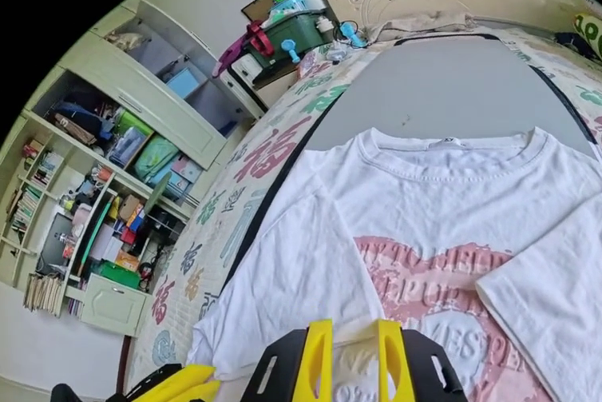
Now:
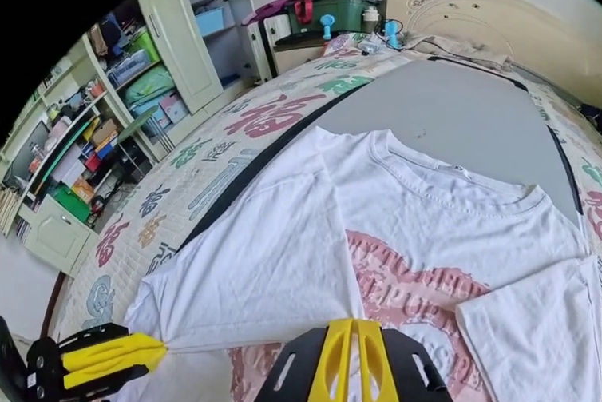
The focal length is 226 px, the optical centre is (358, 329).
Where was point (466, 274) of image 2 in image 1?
[483, 246]
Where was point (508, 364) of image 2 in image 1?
[550, 334]
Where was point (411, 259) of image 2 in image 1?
[421, 247]
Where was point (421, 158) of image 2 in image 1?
[411, 143]
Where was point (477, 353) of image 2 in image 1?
[512, 329]
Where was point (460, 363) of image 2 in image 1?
[494, 344]
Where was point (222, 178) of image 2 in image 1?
[242, 222]
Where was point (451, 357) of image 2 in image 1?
[483, 340]
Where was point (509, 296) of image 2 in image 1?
[537, 257]
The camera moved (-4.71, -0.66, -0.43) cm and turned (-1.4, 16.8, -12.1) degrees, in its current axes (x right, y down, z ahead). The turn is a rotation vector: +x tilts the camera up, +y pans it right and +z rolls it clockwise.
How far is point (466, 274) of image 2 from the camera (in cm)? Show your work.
Same point in image 1: (483, 246)
Lens distortion: too large to triangulate
Depth by eye ≈ 26.1 cm
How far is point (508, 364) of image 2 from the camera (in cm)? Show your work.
Same point in image 1: (550, 334)
Lens distortion: too large to triangulate
Depth by eye ≈ 22.7 cm
